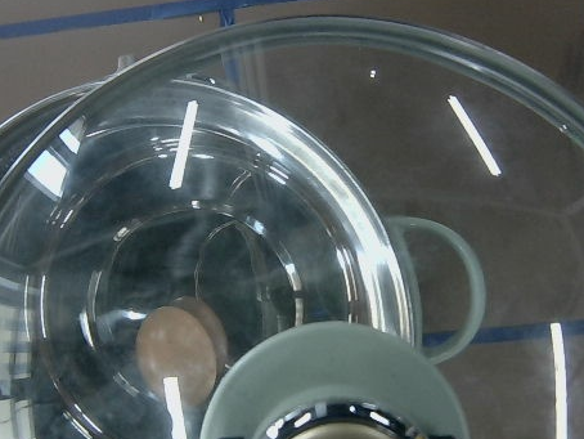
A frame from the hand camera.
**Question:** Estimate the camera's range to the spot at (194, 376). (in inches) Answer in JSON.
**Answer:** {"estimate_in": 10.8}

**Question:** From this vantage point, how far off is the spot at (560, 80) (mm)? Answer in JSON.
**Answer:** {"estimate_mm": 389}

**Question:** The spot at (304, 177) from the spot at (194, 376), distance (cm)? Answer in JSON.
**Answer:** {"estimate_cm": 10.6}

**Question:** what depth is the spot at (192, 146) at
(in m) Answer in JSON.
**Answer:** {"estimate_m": 0.236}

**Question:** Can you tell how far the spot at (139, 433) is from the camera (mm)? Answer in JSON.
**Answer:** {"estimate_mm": 252}

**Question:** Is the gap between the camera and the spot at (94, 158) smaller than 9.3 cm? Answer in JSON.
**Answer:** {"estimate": false}

